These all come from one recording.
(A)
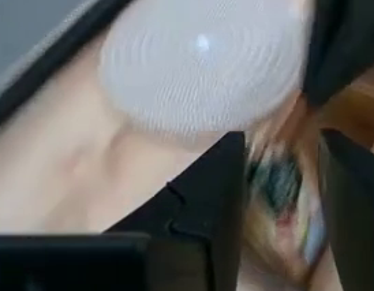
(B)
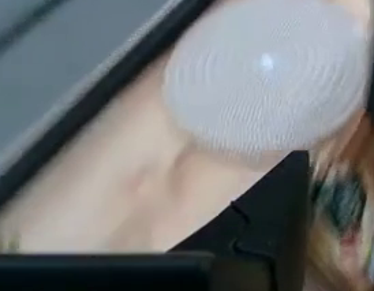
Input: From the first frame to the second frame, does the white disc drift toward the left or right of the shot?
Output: right
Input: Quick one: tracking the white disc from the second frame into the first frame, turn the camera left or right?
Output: left
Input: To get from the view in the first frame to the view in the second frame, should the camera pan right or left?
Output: left
